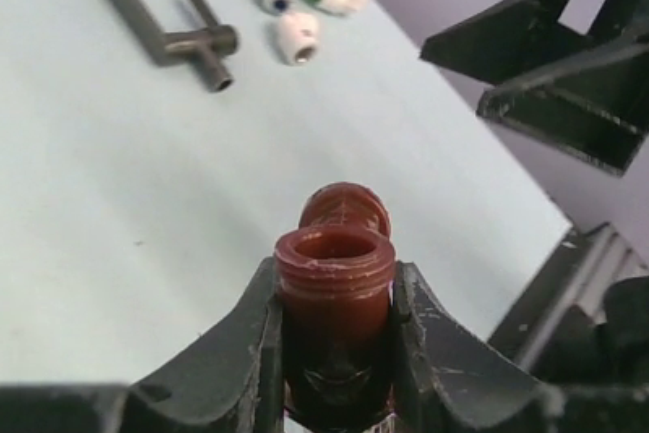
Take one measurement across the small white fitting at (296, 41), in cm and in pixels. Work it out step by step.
Real size ≈ 5.6 cm
Endpoints: (296, 12), (296, 64)
Size in the image = 64 − 12 = 52 px
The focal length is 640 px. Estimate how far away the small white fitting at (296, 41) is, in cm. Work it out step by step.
Distance from the camera = focal length × real size ÷ size in the image = 640 × 5.6 ÷ 52 = 68.9 cm
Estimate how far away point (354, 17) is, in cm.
81.0
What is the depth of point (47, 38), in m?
0.517
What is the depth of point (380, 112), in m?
0.724
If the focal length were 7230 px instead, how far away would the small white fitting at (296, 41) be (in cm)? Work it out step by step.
Distance from the camera = focal length × real size ÷ size in the image = 7230 × 5.6 ÷ 52 = 778.6 cm
